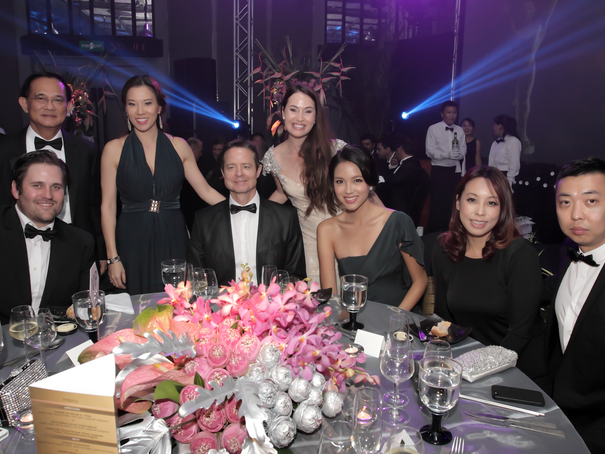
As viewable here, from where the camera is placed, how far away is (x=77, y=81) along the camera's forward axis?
906 centimetres

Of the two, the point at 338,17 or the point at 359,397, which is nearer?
the point at 359,397

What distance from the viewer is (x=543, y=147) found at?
8483mm

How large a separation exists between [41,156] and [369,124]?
8.89m

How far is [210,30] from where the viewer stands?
11065mm

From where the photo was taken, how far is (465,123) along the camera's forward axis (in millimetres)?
7872

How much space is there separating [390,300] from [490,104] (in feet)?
24.4

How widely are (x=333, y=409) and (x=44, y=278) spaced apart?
5.81 feet

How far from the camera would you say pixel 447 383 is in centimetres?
129

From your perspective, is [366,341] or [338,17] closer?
[366,341]

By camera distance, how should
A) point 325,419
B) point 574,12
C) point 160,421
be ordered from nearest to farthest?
point 160,421 → point 325,419 → point 574,12

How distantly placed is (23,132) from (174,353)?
274 centimetres

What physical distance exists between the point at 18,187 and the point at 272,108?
5912 mm

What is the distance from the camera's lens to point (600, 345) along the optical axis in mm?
1909

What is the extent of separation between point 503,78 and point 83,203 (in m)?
7.84

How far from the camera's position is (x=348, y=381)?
1449 mm

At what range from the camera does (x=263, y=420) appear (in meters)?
1.12

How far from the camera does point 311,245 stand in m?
3.47

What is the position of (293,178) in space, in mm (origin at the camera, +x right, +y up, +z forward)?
(-62, 340, 3541)

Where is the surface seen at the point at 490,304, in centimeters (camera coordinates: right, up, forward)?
(85, -35, 229)

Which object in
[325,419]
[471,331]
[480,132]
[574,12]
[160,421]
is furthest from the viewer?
[480,132]

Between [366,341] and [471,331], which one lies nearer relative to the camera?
[366,341]

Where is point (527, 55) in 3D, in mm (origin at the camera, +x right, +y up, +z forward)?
(3837, 2927, 8509)
